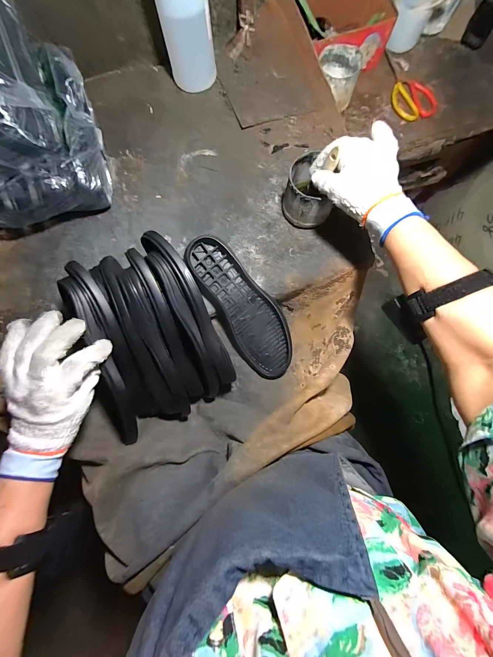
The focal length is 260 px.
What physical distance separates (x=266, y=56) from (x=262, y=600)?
86.3 centimetres

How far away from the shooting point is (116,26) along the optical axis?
514mm

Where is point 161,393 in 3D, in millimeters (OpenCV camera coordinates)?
(-140, 107, 425)

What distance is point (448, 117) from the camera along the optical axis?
612mm

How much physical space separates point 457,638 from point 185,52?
80.2 cm

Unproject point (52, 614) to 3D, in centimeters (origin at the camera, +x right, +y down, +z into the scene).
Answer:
(-59.4, 87.7, 79.7)

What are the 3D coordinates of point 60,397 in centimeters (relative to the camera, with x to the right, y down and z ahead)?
(-21.6, 8.1, 30.1)

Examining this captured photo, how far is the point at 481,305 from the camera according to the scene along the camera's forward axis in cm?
27.6

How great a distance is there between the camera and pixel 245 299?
47.0cm

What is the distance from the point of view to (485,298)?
0.28 meters

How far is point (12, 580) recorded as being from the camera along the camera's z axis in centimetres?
26.4

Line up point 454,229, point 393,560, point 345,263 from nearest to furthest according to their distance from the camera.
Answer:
point 393,560 → point 345,263 → point 454,229

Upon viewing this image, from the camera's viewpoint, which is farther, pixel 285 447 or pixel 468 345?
pixel 285 447

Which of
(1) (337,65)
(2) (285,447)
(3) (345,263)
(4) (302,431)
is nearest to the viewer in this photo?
(2) (285,447)

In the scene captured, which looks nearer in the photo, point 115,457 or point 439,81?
point 115,457

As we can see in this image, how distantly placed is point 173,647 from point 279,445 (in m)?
0.24

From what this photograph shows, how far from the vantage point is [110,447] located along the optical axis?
42.5 centimetres

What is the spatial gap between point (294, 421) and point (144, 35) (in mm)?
824

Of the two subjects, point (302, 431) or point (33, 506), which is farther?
point (302, 431)

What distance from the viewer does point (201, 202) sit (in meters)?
0.51

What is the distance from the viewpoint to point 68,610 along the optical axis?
82.1 cm

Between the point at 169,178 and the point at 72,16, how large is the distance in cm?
33.2

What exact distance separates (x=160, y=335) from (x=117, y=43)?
637 millimetres
